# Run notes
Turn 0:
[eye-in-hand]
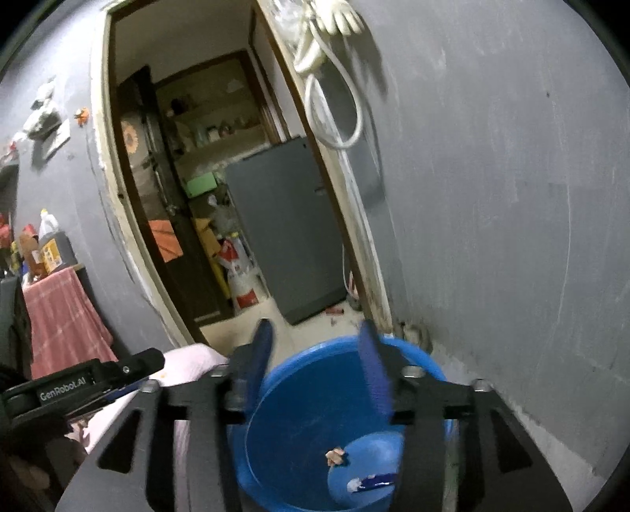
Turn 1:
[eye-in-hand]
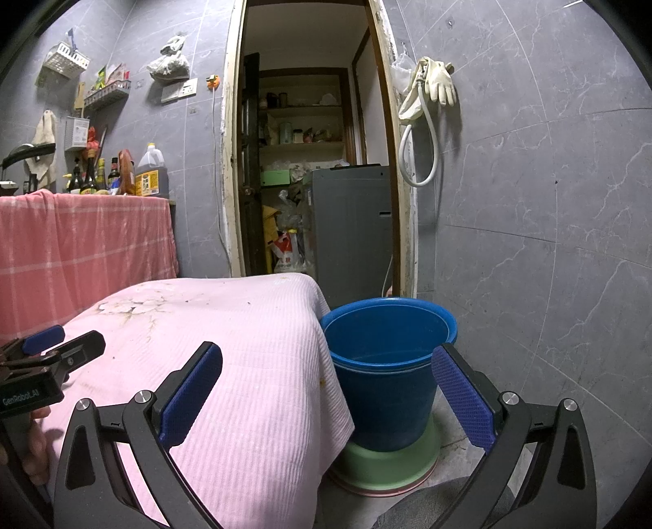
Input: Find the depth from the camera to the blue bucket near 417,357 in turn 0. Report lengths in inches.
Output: 10.2
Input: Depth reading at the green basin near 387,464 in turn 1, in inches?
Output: 16.2
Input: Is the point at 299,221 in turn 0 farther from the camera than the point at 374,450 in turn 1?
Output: Yes.
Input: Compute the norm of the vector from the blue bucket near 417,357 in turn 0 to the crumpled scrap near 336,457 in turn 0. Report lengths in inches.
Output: 11.9
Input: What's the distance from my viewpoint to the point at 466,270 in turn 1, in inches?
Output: 31.4
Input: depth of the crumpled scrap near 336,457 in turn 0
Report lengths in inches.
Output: 14.3
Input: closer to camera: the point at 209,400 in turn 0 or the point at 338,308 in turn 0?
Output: point at 209,400 in turn 0
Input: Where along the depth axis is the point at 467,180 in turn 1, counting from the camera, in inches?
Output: 28.4
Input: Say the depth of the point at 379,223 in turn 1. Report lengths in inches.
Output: 53.3
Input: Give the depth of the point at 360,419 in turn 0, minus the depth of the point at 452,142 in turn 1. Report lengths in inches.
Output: -14.2
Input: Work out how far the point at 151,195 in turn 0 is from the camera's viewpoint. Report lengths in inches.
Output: 50.6
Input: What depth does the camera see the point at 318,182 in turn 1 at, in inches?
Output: 49.1
